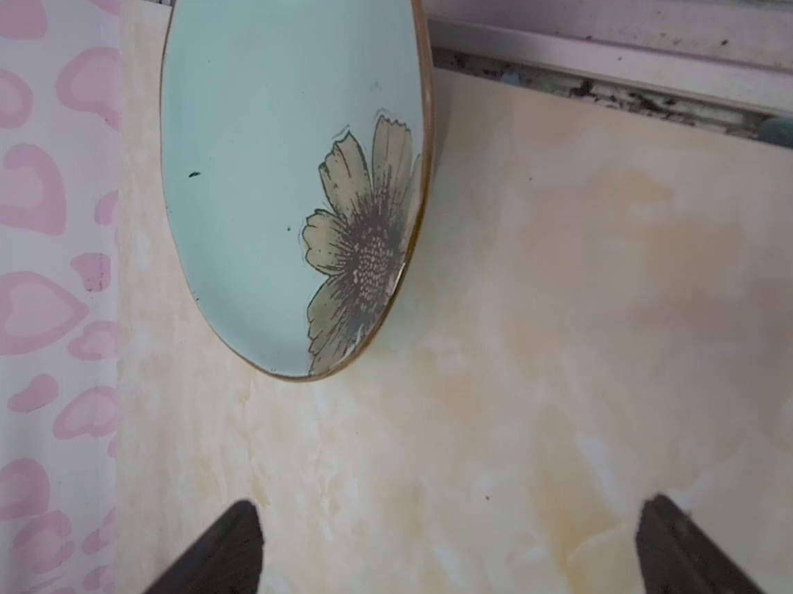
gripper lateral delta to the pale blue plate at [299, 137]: Left: 65 millimeters
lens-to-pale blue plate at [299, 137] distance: 213 millimeters
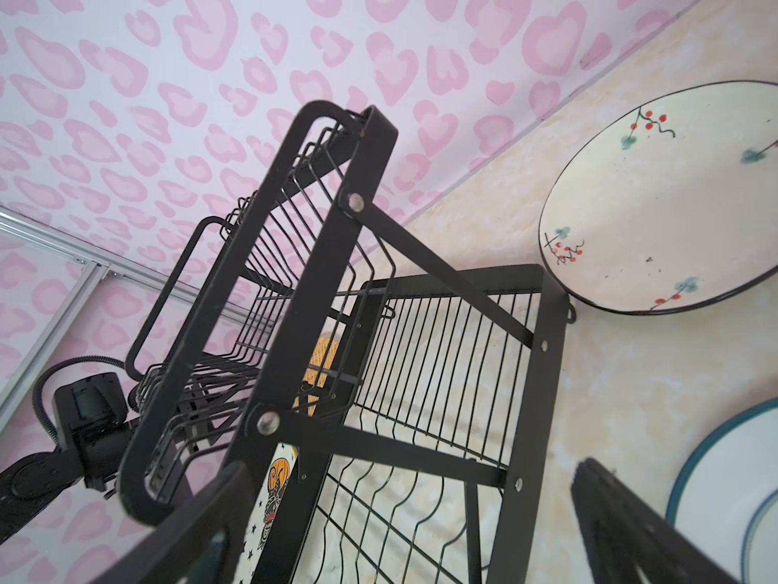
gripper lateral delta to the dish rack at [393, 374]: Left: 17 millimeters
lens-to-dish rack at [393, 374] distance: 452 millimeters
